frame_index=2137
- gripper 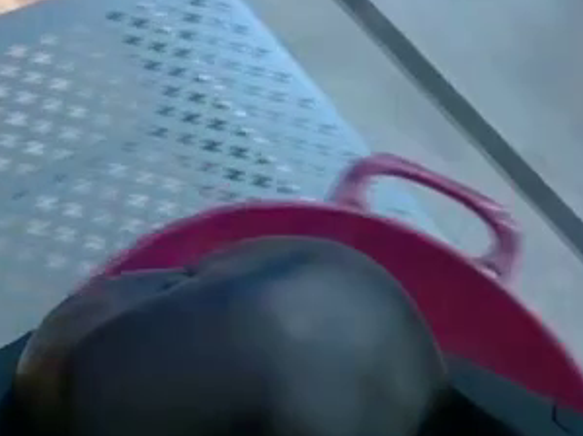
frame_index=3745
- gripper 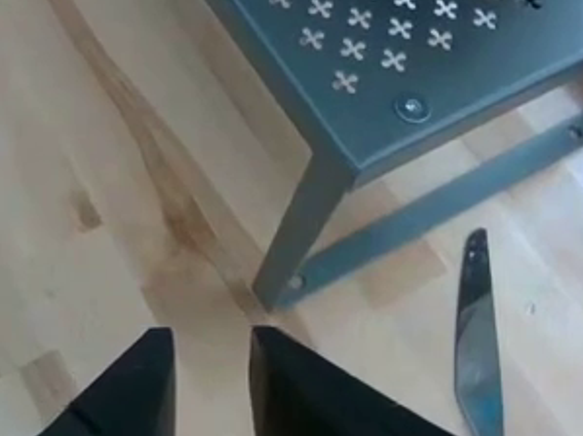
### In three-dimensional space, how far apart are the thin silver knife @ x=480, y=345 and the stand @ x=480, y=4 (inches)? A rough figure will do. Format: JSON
{"value_in": 6}

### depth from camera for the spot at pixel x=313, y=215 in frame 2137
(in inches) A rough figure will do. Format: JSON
{"value_in": 7}

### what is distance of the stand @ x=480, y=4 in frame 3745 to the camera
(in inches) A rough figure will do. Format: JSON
{"value_in": 8}

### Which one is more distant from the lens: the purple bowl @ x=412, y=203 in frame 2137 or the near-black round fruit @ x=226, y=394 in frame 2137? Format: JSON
{"value": "purple bowl"}

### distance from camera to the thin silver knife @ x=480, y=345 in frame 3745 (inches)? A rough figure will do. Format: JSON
{"value_in": 12}

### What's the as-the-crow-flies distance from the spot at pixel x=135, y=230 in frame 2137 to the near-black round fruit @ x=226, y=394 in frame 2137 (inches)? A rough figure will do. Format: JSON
{"value_in": 7}

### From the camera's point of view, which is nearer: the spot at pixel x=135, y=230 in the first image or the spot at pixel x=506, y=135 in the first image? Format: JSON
{"value": "spot at pixel x=135, y=230 in the first image"}

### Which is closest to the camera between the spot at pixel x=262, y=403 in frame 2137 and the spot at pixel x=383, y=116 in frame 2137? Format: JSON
{"value": "spot at pixel x=262, y=403 in frame 2137"}

